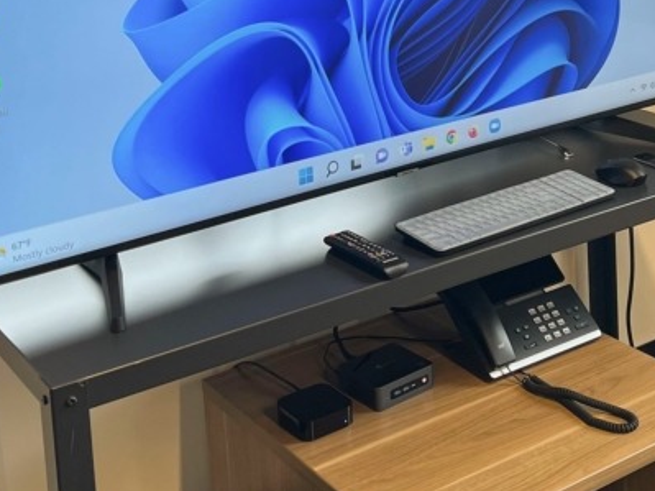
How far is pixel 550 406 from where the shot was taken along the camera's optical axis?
2000mm

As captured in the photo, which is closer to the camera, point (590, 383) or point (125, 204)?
point (125, 204)

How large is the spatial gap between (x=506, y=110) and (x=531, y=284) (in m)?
0.31

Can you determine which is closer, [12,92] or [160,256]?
[12,92]

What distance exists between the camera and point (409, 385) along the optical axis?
2.04 meters

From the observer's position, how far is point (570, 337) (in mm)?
2175

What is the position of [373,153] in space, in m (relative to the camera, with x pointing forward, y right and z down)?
(1.95, 0.07, -0.14)

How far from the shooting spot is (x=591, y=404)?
197cm

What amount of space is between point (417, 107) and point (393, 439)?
50 centimetres

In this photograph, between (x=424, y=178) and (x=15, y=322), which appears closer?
(x=15, y=322)

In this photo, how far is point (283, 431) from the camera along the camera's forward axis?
1971mm

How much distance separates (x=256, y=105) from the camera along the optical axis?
182 cm

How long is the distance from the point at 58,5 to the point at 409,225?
61cm

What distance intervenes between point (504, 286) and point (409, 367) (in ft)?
0.80

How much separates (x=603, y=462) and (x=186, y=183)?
71cm

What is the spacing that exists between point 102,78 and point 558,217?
72 centimetres

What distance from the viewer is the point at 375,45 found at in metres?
1.92

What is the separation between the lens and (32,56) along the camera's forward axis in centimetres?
161

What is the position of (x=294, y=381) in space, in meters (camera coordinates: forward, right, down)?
(2.13, -0.05, 0.22)

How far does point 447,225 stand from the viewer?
75.7 inches

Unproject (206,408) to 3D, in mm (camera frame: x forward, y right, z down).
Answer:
(2192, -200, 268)
